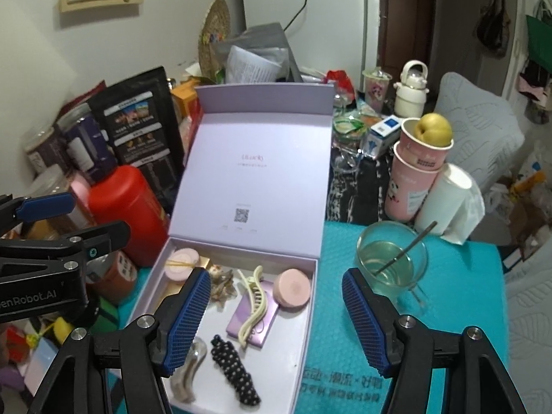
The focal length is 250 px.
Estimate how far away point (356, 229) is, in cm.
38.6
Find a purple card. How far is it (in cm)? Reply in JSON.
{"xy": [258, 336], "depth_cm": 27.7}
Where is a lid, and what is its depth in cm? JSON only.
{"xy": [256, 178], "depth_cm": 34.9}
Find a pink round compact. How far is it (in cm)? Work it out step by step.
Location: (291, 287)
Edges: (292, 268), (292, 308)
Apparent span = 308 - 268 = 40 px
Physical span ≈ 5.2 cm
Distance from the camera = focal length * physical span / apparent span = 250 * 5.2 / 40 = 32.5 cm
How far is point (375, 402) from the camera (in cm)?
21.3
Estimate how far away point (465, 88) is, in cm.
51.8
